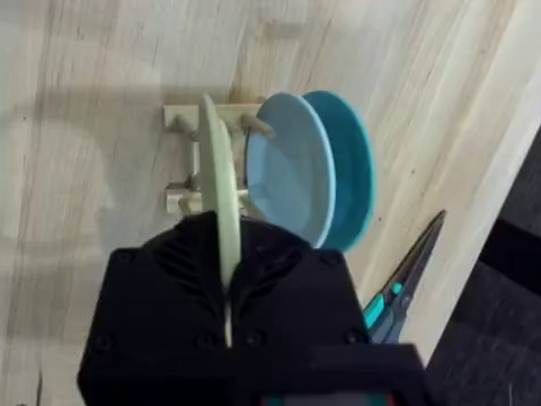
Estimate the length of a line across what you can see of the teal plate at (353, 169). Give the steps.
Physical size: about 9.5 cm
Edges: (334, 94), (353, 245)
Size in the image = sqrt((353 - 334)^2 + (245 - 94)^2) = 152 px
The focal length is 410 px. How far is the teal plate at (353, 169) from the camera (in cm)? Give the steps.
Depth = focal length * physical size / size in the image = 410 * 9.5 / 152 = 25.6 cm
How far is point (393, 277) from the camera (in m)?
0.422
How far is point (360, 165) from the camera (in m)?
0.241
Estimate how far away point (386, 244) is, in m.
0.410
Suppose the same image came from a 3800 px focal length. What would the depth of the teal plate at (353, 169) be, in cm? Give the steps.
Depth = focal length * physical size / size in the image = 3800 * 9.5 / 152 = 237.5 cm
